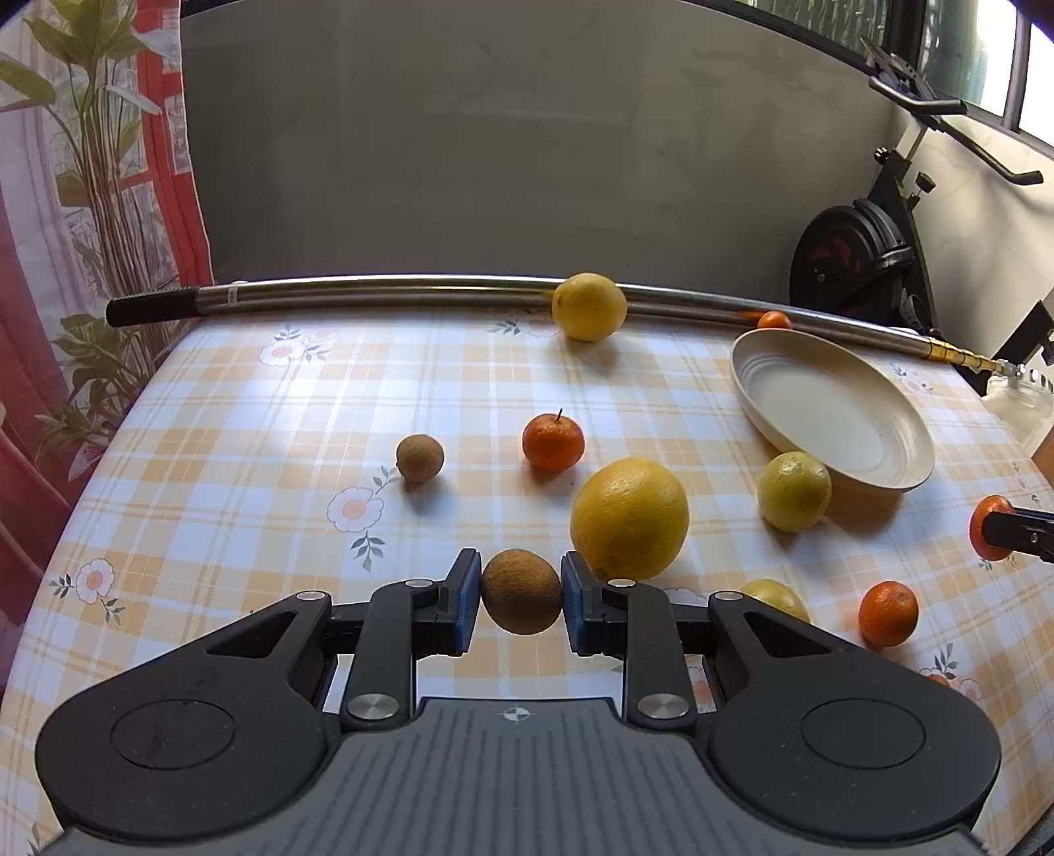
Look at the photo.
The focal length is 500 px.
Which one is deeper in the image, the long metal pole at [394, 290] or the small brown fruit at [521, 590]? The long metal pole.
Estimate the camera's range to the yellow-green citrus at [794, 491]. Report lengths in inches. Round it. 10in.
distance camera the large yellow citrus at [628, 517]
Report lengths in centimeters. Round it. 21cm.
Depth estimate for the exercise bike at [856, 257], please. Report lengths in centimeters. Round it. 102cm.
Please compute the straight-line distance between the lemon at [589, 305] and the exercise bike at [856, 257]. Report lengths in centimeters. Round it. 114cm.
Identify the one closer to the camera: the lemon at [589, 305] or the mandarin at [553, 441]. The mandarin.
